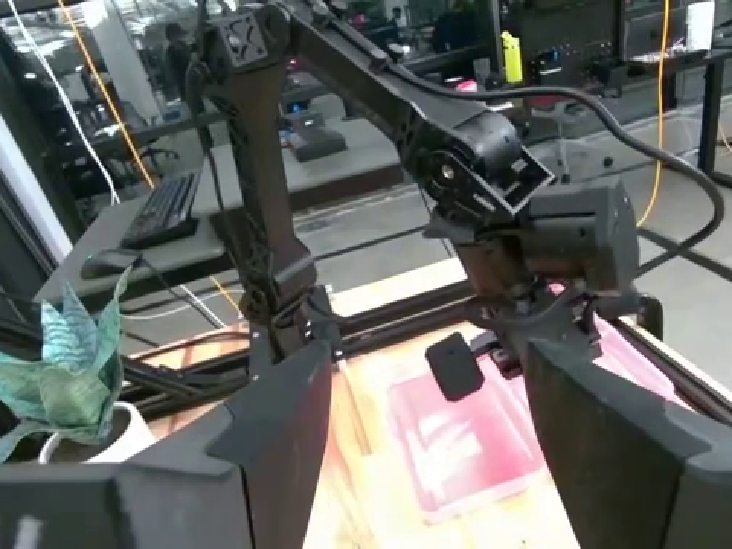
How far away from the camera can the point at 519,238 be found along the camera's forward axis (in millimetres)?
369

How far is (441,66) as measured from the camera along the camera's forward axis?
11.356ft

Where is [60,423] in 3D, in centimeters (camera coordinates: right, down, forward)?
(-28.6, 13.9, 47.1)

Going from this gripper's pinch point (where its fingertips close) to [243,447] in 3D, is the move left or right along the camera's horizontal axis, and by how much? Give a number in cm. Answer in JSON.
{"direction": "left", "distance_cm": 3.1}

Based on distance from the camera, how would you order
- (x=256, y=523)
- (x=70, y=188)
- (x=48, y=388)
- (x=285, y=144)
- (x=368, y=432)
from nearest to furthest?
(x=256, y=523) → (x=48, y=388) → (x=368, y=432) → (x=285, y=144) → (x=70, y=188)

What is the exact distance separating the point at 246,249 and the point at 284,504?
537 millimetres

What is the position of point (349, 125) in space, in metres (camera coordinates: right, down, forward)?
(-0.040, -0.389, 1.296)

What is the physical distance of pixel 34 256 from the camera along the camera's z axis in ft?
9.652

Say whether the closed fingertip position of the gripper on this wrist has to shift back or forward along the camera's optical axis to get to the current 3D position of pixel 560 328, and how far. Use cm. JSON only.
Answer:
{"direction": "forward", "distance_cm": 27.0}

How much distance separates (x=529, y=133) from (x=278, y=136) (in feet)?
11.606

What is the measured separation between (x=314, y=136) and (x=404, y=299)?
56.7 cm

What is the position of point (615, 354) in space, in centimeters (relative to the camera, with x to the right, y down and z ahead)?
(27.8, 8.9, 53.7)

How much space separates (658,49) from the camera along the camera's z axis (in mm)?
2362

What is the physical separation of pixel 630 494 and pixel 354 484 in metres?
0.455

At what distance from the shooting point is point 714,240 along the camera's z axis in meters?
2.307

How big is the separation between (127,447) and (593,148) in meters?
3.807

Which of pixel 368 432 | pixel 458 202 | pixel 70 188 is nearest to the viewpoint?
pixel 458 202

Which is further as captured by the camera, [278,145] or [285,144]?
[285,144]

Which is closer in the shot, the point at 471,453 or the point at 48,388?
the point at 48,388

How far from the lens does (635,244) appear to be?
0.360m

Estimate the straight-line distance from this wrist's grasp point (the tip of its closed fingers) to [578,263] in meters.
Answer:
0.271

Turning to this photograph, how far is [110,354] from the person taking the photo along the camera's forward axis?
1.587 ft

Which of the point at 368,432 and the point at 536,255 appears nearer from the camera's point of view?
the point at 536,255

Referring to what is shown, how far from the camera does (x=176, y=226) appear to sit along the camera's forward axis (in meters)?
1.044

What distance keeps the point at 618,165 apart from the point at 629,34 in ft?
4.282

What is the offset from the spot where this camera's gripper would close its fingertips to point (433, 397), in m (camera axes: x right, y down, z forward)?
(0.063, 0.122, 0.457)

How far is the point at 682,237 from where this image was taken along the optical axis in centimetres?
240.2
